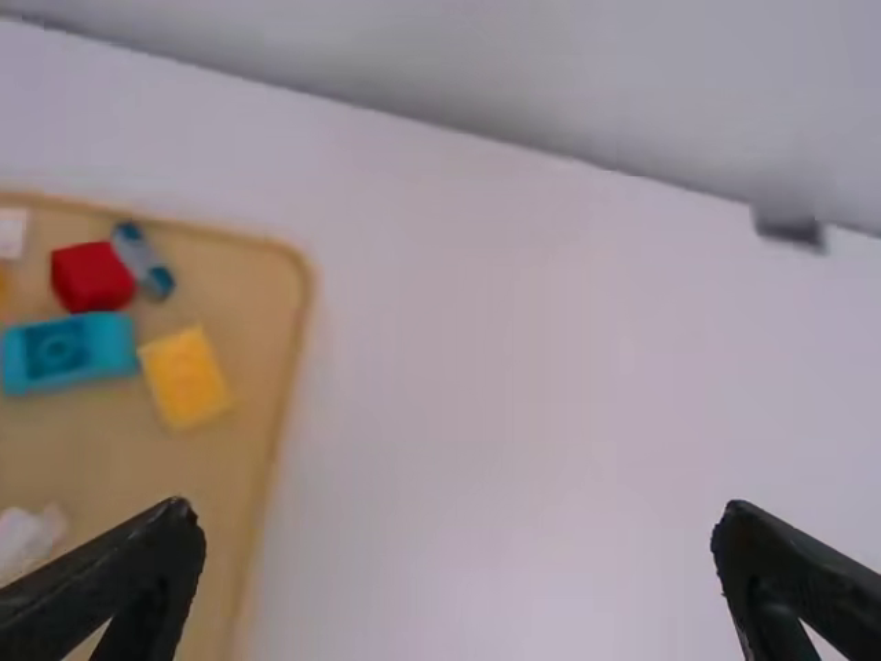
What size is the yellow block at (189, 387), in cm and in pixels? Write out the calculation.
True size ≈ 5.2 cm
Edge pixels: (168, 335), (204, 424)
Size in pixels = √((204 − 168)² + (424 − 335)²) = 96 px
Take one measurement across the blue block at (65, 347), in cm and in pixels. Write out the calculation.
True size ≈ 3.4 cm
Edge pixels: (61, 318), (72, 383)
Size in pixels = √((72 − 61)² + (383 − 318)²) = 66 px
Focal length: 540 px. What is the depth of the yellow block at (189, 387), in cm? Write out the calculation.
Distance = focal length × true size / size in pixels = 540 × 5.2 / 96 = 29.2 cm
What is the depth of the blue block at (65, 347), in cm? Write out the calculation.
Distance = focal length × true size / size in pixels = 540 × 3.4 / 66 = 27.8 cm
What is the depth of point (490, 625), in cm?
29.0
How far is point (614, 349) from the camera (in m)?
0.362
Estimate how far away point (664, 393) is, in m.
0.358
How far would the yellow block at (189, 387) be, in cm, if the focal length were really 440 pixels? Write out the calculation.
Distance = focal length × true size / size in pixels = 440 × 5.2 / 96 = 23.8 cm
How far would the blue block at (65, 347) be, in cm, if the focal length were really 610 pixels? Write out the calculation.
Distance = focal length × true size / size in pixels = 610 × 3.4 / 66 = 31.4 cm
